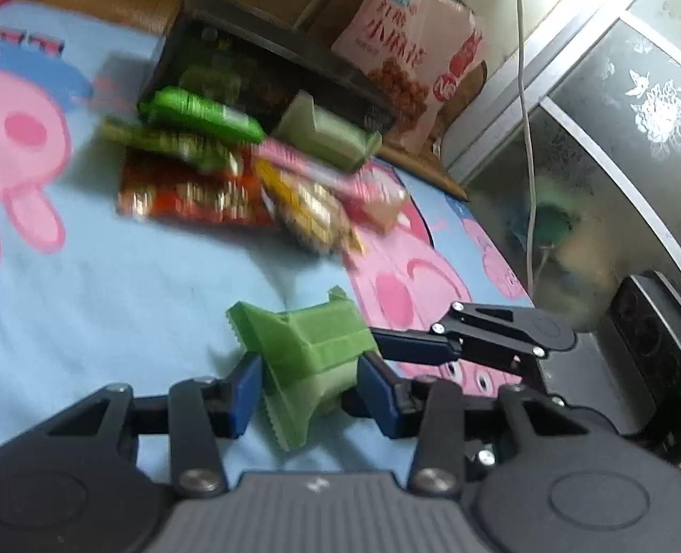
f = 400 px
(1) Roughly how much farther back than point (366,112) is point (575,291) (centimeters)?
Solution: Close to 31.3 centimetres.
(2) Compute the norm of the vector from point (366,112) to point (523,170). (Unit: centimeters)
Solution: The distance is about 51.1 centimetres.
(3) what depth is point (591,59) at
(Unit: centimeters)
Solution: The camera is 55.8 centimetres from point (591,59).
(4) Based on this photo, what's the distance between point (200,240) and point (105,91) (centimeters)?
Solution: Straight line: 15.3 centimetres.
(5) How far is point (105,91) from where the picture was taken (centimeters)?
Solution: Depth: 23.0 centimetres.
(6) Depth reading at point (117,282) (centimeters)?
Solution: About 15.4 centimetres from the camera.
